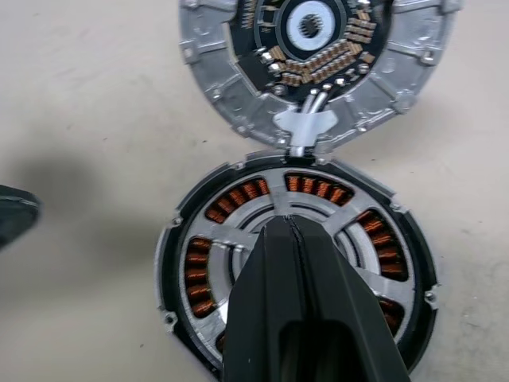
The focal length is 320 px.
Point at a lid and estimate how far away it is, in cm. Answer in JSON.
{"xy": [301, 75], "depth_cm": 11.9}
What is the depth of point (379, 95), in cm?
11.6
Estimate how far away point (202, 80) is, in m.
0.118
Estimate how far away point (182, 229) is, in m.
0.114
